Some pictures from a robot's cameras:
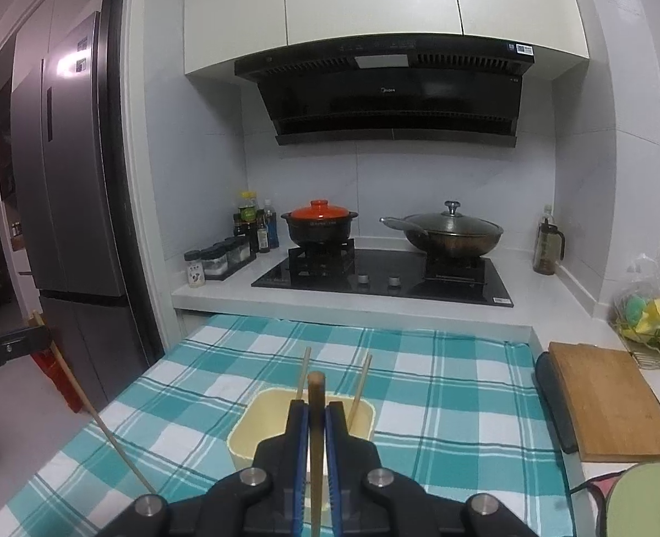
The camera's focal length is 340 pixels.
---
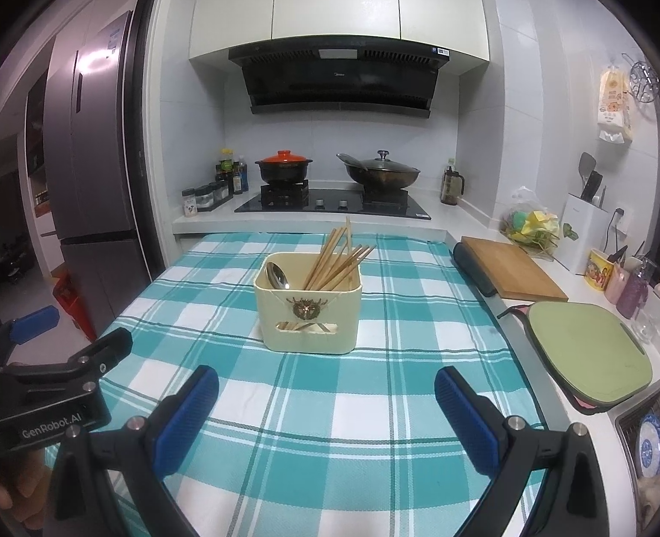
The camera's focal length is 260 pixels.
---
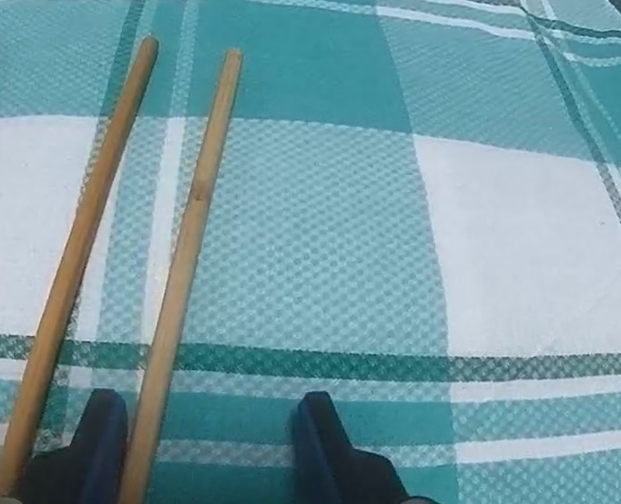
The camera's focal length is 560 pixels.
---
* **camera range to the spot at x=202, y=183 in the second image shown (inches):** 42.7
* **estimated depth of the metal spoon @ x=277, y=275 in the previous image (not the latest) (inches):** 17.8
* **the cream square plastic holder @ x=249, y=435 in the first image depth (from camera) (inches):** 15.1
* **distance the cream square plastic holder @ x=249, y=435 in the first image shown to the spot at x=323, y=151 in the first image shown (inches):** 44.8
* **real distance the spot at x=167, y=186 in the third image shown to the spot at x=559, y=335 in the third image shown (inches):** 4.7
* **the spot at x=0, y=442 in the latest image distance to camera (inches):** 4.2
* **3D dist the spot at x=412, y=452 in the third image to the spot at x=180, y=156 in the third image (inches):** 4.1
